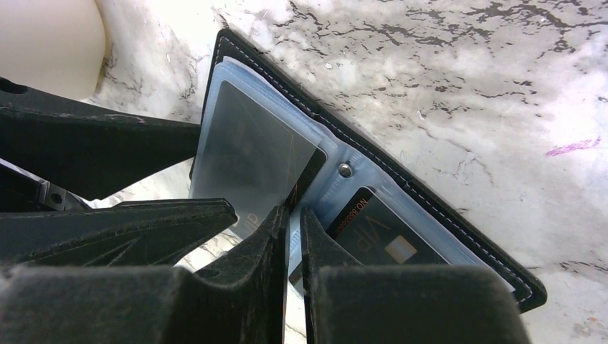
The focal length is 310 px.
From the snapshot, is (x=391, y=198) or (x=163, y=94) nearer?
(x=391, y=198)

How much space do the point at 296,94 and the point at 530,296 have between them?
0.357 feet

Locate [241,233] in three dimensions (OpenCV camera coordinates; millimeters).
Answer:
(-36, 34, 176)

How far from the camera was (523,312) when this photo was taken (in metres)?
0.109

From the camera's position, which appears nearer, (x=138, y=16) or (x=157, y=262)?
(x=157, y=262)

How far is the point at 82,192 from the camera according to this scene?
0.153m

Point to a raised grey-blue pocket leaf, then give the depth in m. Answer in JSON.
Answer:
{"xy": [247, 162], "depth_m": 0.146}

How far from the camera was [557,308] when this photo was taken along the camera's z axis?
0.335ft

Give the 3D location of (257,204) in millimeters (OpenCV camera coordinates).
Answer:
(-24, 15, 155)

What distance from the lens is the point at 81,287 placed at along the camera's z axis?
0.106 feet

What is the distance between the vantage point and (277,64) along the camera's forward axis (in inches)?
5.08

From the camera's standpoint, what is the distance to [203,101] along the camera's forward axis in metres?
0.166

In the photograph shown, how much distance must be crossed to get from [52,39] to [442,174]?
8.51 inches

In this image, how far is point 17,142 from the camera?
4.78 inches

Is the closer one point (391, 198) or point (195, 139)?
point (391, 198)

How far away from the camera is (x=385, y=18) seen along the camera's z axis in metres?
0.098

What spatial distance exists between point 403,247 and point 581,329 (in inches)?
2.37
